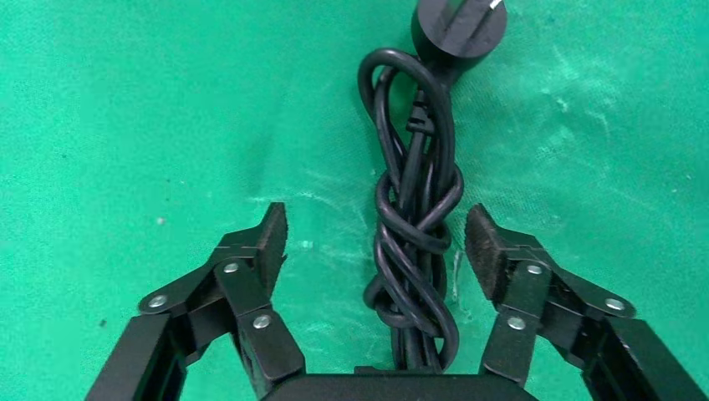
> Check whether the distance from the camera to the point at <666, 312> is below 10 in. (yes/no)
yes
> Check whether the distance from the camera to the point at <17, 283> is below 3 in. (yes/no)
no
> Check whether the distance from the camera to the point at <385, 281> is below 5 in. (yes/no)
no
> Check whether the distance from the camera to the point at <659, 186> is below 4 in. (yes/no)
no
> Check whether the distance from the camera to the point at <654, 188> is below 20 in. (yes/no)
yes
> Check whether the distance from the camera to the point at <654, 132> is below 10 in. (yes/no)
yes
